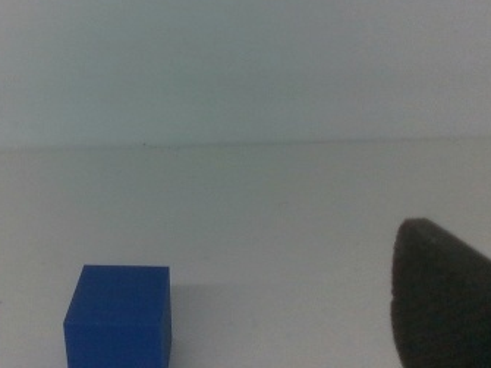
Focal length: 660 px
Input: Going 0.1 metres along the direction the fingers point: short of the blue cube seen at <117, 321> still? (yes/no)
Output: yes
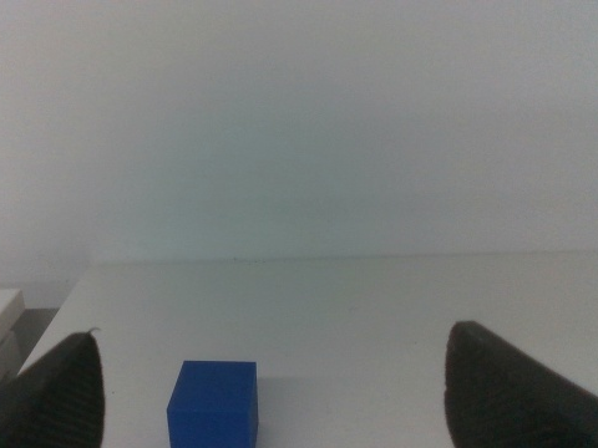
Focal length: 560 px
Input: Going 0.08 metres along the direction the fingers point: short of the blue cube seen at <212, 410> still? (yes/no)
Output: yes
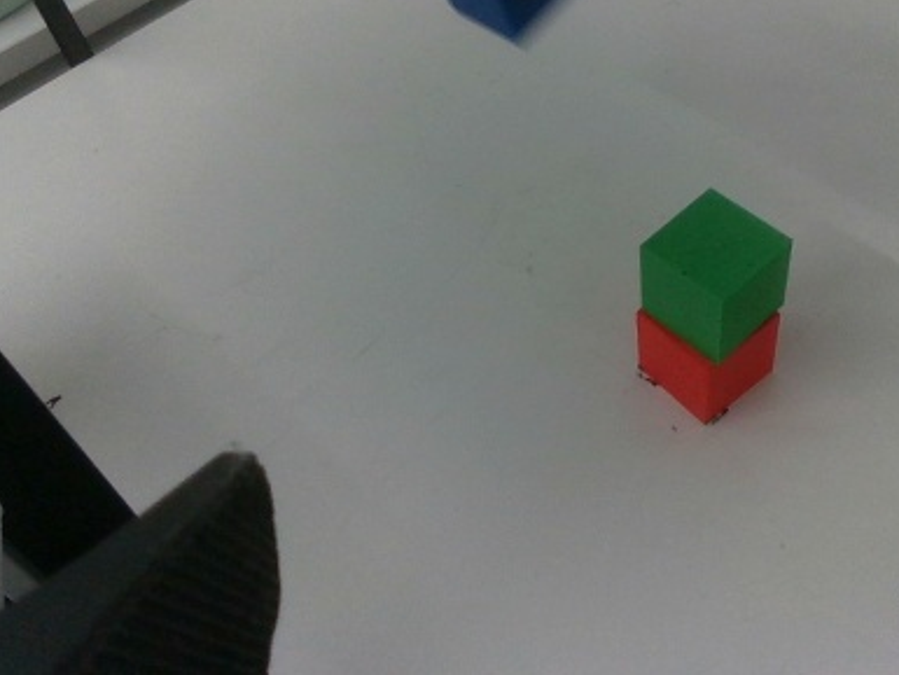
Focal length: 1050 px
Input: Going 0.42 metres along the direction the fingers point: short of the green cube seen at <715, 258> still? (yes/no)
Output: no
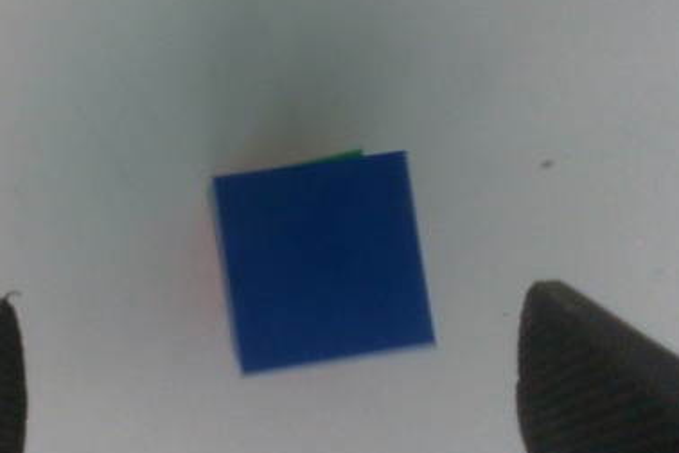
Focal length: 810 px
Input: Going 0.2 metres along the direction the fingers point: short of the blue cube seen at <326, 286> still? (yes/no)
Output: no
